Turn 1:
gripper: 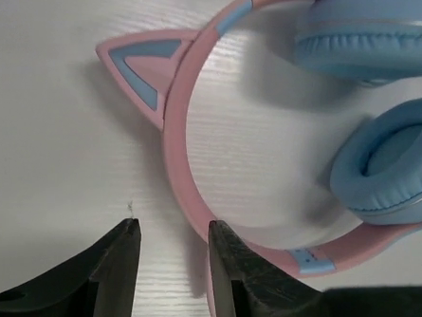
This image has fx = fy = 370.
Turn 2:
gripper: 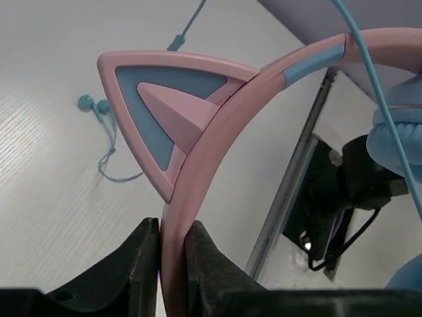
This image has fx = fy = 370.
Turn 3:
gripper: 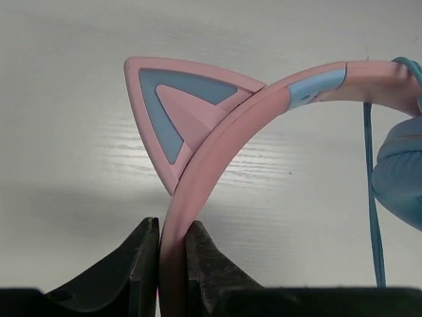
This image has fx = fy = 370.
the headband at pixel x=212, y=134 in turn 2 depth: 12.5 cm
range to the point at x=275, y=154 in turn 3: 33.1 cm
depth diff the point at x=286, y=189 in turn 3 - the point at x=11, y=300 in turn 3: 29.7 cm
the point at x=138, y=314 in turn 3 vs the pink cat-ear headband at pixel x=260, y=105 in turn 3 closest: The point at x=138, y=314 in turn 3
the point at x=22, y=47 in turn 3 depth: 27.1 cm
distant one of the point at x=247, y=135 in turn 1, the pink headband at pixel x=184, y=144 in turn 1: The point at x=247, y=135 in turn 1
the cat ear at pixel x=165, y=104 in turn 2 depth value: 12.4 cm
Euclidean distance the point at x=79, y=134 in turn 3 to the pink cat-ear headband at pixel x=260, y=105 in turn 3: 18.3 cm
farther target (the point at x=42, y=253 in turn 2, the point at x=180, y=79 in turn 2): The point at x=42, y=253 in turn 2
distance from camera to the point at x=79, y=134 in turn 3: 27.4 cm
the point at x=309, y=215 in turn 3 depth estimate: 33.2 cm
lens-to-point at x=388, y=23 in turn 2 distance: 64.9 cm
